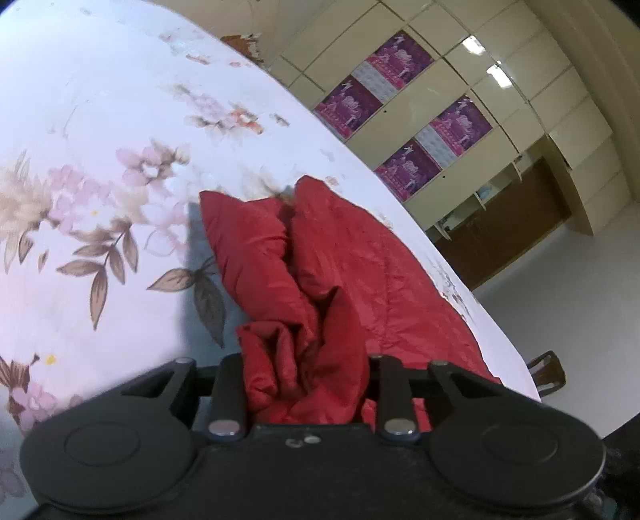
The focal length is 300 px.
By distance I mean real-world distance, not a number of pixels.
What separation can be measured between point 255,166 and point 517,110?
275.7cm

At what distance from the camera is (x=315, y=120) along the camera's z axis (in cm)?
61.5

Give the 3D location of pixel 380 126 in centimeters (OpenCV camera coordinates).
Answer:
(56.6, -125.2, 230.6)

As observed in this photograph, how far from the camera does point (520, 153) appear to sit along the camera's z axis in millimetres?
2065

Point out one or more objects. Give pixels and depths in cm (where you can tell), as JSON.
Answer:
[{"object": "floral bed sheet", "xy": [99, 160], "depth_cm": 13.3}, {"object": "bunched red garment", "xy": [339, 280]}]

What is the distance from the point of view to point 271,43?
181.2 centimetres

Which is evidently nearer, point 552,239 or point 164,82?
point 164,82

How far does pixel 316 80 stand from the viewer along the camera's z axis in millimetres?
2187

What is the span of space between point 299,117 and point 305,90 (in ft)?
7.03

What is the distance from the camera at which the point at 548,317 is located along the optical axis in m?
2.20

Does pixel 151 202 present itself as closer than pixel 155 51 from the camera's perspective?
Yes

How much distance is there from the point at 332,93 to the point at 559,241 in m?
2.96

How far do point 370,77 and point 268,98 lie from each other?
7.086ft

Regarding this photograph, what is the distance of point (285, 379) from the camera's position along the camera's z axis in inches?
3.91

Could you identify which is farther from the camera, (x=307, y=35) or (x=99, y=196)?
(x=307, y=35)

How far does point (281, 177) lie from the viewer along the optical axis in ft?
1.03

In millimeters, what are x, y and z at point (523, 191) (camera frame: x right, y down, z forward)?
(2277, -890, 2583)

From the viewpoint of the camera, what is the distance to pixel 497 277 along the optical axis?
125.22 inches
